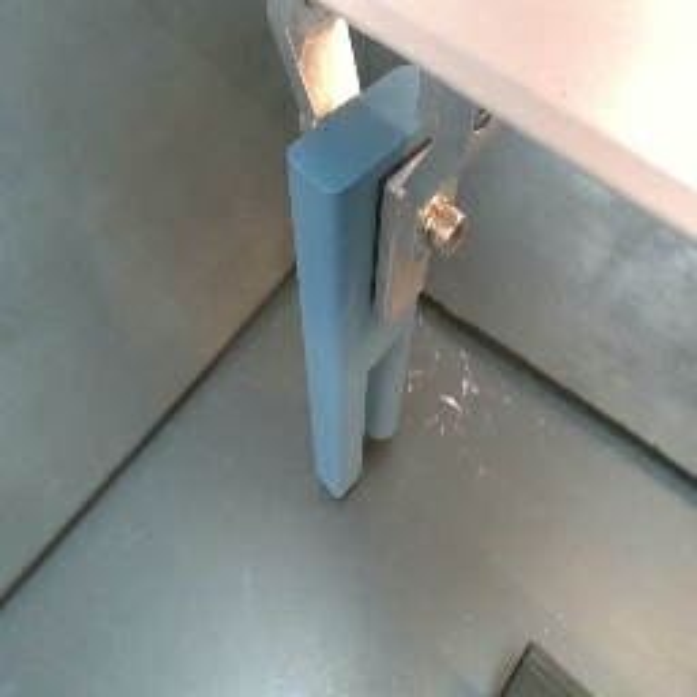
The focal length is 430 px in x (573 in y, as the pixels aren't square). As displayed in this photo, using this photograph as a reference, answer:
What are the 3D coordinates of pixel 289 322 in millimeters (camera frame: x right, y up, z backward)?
(-35, 15, -294)

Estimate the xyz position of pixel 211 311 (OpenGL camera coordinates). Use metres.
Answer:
(-0.083, 0.019, -0.274)

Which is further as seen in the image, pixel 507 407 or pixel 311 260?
pixel 507 407

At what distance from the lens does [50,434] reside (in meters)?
0.222

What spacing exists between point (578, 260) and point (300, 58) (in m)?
0.199

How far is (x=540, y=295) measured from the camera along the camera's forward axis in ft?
0.845

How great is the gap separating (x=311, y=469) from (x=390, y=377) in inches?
2.62

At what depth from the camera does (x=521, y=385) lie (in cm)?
26.7

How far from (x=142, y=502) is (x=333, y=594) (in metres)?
0.114

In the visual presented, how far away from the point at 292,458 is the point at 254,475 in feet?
0.075

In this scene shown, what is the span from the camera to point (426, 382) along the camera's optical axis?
26.9 centimetres

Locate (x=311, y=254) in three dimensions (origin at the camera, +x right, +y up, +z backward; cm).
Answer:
(-0.9, 2.4, -13.9)

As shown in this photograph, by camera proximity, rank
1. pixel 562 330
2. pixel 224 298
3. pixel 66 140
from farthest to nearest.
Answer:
1. pixel 224 298
2. pixel 562 330
3. pixel 66 140

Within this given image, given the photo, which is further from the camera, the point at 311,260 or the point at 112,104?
the point at 112,104

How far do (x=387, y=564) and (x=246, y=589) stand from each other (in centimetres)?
7.3

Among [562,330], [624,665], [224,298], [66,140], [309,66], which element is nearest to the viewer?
[309,66]

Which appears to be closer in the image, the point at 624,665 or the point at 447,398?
the point at 624,665

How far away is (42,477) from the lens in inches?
8.66

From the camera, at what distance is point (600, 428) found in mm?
251

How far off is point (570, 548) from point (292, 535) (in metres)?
0.146

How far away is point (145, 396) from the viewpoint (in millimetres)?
250

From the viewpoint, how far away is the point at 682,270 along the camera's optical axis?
0.226m

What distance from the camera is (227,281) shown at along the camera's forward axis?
0.280 metres
